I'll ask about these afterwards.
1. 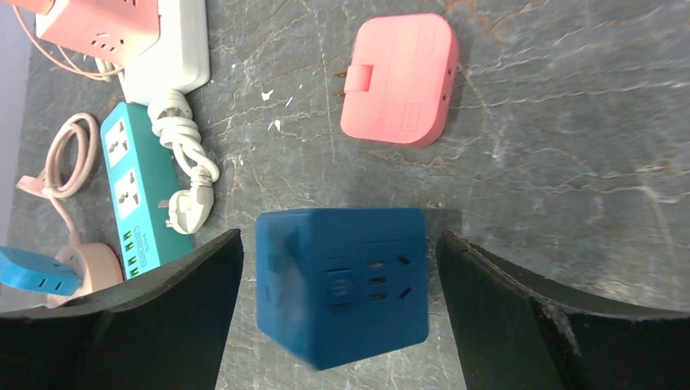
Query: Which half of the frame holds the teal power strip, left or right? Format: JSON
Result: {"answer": "left"}
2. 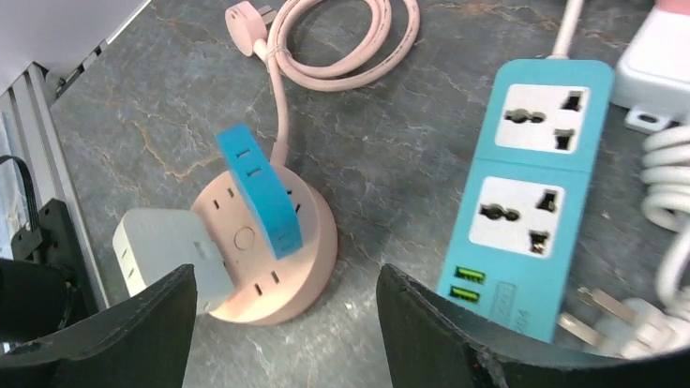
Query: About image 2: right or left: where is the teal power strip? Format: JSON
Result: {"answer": "right"}
